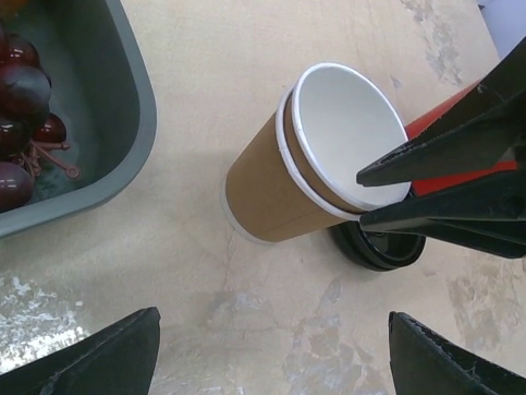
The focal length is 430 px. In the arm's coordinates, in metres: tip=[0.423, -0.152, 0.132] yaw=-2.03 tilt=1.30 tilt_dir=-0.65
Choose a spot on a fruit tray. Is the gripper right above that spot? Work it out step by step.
Fruit tray: at (78, 28)
Where the gripper would land: (161, 364)
Offset right in the image ≈ -0.081 m
Offset up in the image ≈ 0.165 m
Image right, in the arm's axes = (cos(yaw), sin(yaw)) = (cos(-2.03), sin(-2.03)) = (-0.443, -0.896)
Image up, in the arm's axes = (-sin(yaw), cos(yaw)) = (0.896, -0.443)
Move = offset right * image right + offset up * image up = -0.081 * (-0.443, -0.896) + 0.165 * (0.896, -0.443) = (0.184, -0.001) m
Target = tip + move = (0.423, -0.152) + (0.184, -0.001) = (0.607, -0.153) m
Length of the move = sqrt(0.184^2 + (-0.001)^2) = 0.184 m
Lined up (within 0.02 m)? 0.184 >= 0.02, so no
